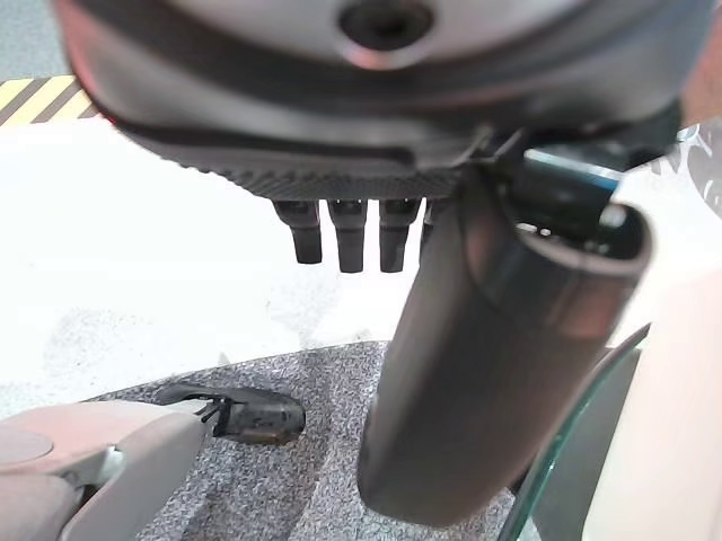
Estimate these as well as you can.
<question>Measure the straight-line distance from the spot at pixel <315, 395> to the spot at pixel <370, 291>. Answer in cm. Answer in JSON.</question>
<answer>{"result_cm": 19.0}</answer>
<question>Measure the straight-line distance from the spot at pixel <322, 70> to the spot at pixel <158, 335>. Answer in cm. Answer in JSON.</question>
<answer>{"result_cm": 55.8}</answer>
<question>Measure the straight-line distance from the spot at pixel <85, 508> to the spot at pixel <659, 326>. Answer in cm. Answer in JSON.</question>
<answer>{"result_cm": 33.1}</answer>
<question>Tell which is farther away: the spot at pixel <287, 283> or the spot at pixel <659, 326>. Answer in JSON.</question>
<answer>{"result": "spot at pixel <287, 283>"}</answer>
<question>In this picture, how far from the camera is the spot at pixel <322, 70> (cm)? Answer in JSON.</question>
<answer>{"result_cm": 4.6}</answer>
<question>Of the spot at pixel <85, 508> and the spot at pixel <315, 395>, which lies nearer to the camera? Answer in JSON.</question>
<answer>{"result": "spot at pixel <85, 508>"}</answer>
